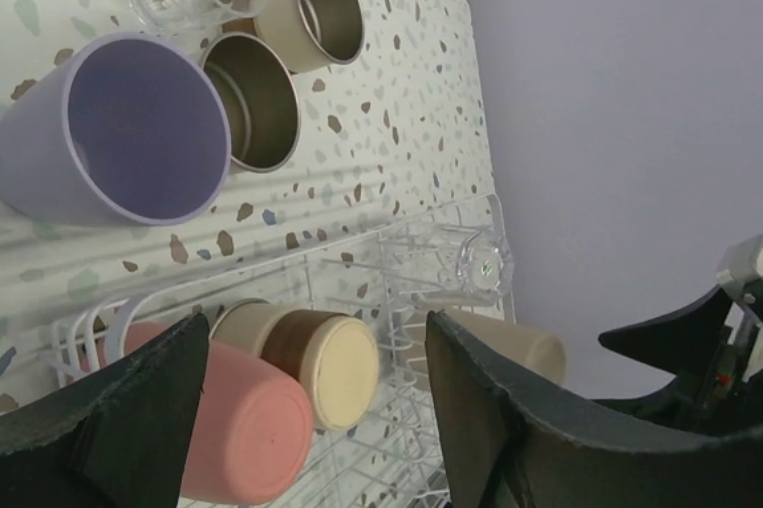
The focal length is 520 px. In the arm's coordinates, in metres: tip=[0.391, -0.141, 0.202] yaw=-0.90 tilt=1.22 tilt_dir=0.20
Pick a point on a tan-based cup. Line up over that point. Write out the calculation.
Tan-based cup: pixel (301, 27)
Where the gripper would land: (34, 313)
Gap right in the image ≈ 0.111 m
Gap up in the image ≈ 0.182 m
Image right, in the arm's axes = (cos(yaw), sin(yaw)) = (cos(-0.90), sin(-0.90)) = (0.622, -0.783)
Image up, in the arm's axes = (-sin(yaw), cos(yaw)) = (0.783, 0.622)
Move = gap right × image right + gap up × image up = 0.111 × (0.622, -0.783) + 0.182 × (0.783, 0.622) = (0.212, 0.026) m
New position = tip + move = (0.391, -0.141) + (0.212, 0.026) = (0.603, -0.115) m
Distance to move = √(0.212² + 0.026²) = 0.214 m
Lined up to begin with (within 0.02 m)? 0.214 ≥ 0.02, so no
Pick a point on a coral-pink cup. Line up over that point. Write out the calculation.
Coral-pink cup: pixel (251, 438)
Where the gripper would land: (34, 313)
Gap right in the image ≈ 0.033 m
Gap up in the image ≈ -0.048 m
Image right, in the arm's axes = (cos(yaw), sin(yaw)) = (cos(-0.90), sin(-0.90)) = (0.622, -0.783)
Image up, in the arm's axes = (-sin(yaw), cos(yaw)) = (0.783, 0.622)
Move = gap right × image right + gap up × image up = 0.033 × (0.622, -0.783) + (-0.048) × (0.783, 0.622) = (-0.017, -0.056) m
New position = tip + move = (0.391, -0.141) + (-0.017, -0.056) = (0.374, -0.197) m
Distance to move = √((-0.017)² + (-0.056)²) = 0.059 m
Lined up to begin with (within 0.02 m)? 0.059 ≥ 0.02, so no
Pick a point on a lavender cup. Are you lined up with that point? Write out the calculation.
Lavender cup: pixel (116, 139)
Where the gripper would land: (34, 313)
Gap right in the image ≈ 0.018 m
Gap up in the image ≈ 0.090 m
Image right, in the arm's axes = (cos(yaw), sin(yaw)) = (cos(-0.90), sin(-0.90)) = (0.622, -0.783)
Image up, in the arm's axes = (-sin(yaw), cos(yaw)) = (0.783, 0.622)
Move = gap right × image right + gap up × image up = 0.018 × (0.622, -0.783) + 0.090 × (0.783, 0.622) = (0.082, 0.042) m
New position = tip + move = (0.391, -0.141) + (0.082, 0.042) = (0.473, -0.099) m
Distance to move = √(0.082² + 0.042²) = 0.092 m
Lined up (within 0.02 m)? 0.092 ≥ 0.02, so no
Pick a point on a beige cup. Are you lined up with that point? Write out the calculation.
Beige cup: pixel (538, 349)
Where the gripper would land: (34, 313)
Gap right in the image ≈ 0.311 m
Gap up in the image ≈ -0.027 m
Image right, in the arm's axes = (cos(yaw), sin(yaw)) = (cos(-0.90), sin(-0.90)) = (0.622, -0.783)
Image up, in the arm's axes = (-sin(yaw), cos(yaw)) = (0.783, 0.622)
Move = gap right × image right + gap up × image up = 0.311 × (0.622, -0.783) + (-0.027) × (0.783, 0.622) = (0.172, -0.260) m
New position = tip + move = (0.391, -0.141) + (0.172, -0.260) = (0.563, -0.401) m
Distance to move = √(0.172² + (-0.260)²) = 0.312 m
Lined up (within 0.02 m)? 0.312 ≥ 0.02, so no
